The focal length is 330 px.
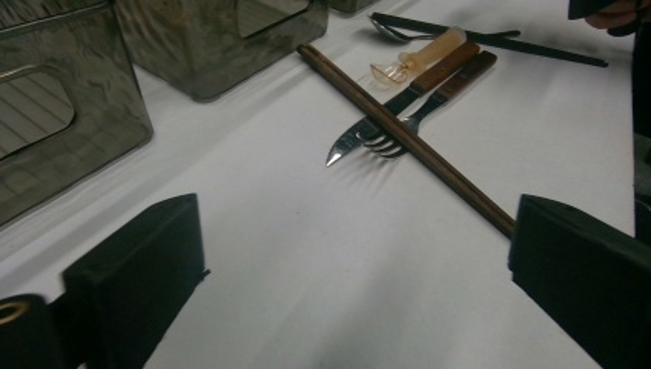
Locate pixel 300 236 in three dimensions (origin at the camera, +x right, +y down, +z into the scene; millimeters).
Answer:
(-13, 26, 168)

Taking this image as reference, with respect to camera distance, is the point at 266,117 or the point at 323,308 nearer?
the point at 323,308

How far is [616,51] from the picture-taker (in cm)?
35.1

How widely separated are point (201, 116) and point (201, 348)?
14.0 centimetres

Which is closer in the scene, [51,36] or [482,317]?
[51,36]

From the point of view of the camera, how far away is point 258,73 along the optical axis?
0.823 feet

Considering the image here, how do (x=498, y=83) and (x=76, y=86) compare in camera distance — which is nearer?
(x=76, y=86)

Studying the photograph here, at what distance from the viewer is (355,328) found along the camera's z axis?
5.60 inches

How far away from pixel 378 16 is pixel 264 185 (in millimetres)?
241

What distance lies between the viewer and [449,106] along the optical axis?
255 millimetres

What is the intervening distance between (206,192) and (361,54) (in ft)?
0.614

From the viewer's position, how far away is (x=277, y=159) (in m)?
0.198

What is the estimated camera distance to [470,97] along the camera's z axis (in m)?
0.266

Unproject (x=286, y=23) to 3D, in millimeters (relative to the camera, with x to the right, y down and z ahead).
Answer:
(-29, -120, 247)

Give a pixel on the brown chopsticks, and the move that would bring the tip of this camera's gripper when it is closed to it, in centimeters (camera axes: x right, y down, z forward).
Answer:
[399, 134], offset (3.9, -4.0, 10.4)

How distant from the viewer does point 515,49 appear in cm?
32.9

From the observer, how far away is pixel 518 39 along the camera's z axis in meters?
0.347
